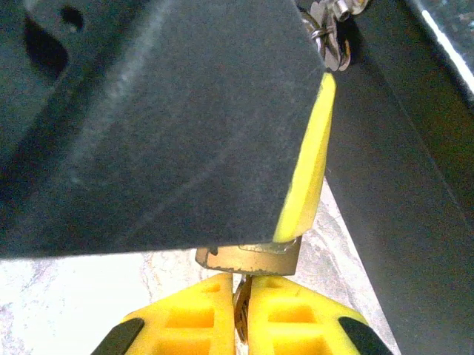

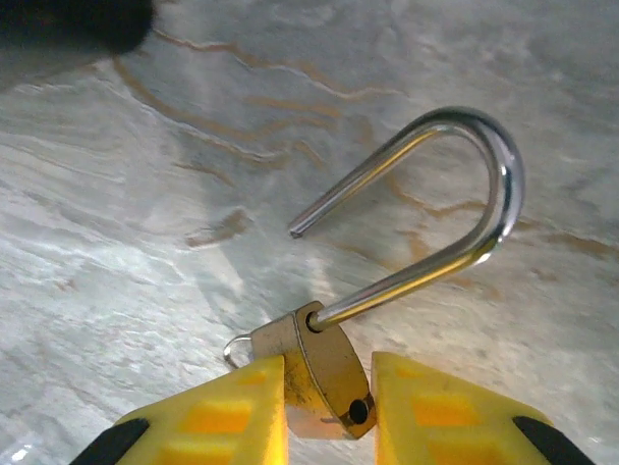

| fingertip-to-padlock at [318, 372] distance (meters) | 0.011 |
